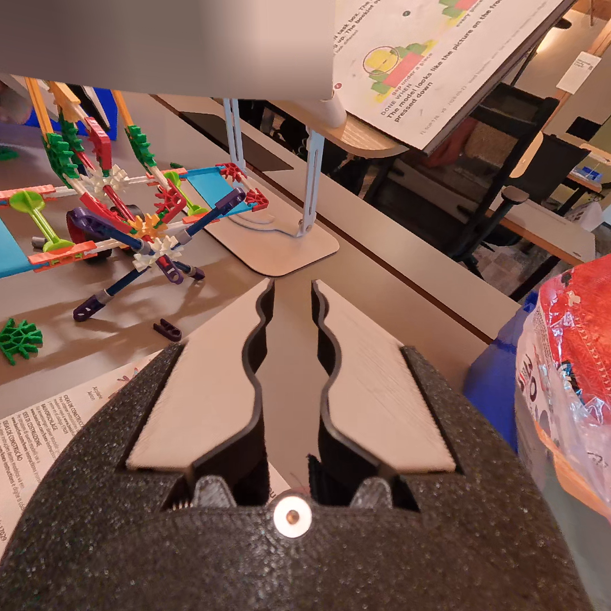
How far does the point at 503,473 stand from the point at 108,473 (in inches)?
3.05

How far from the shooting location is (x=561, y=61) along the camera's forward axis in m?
5.09

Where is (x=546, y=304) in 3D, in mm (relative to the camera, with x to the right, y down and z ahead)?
(203, 0, 272)

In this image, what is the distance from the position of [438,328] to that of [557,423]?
20.3cm

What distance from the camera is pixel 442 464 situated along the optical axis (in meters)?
0.06

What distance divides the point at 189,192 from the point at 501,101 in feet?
3.72

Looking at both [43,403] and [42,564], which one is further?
[43,403]

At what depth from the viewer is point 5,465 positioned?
0.15 m

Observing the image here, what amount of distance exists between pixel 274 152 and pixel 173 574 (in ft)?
2.38

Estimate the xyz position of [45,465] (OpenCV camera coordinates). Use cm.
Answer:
(-13.5, 8.3, 15.5)

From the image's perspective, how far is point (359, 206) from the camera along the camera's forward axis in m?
0.61

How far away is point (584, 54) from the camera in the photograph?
4.30m

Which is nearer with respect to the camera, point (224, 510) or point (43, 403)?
point (224, 510)

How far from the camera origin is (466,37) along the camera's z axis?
264 millimetres

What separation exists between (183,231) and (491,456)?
0.743 ft

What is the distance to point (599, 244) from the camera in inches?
179.68

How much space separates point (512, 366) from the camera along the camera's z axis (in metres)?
0.24

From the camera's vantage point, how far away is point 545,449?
0.377 feet

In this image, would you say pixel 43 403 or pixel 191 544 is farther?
pixel 43 403

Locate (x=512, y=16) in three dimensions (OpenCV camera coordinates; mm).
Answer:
(160, -223, 258)

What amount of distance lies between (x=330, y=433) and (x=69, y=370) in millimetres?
216
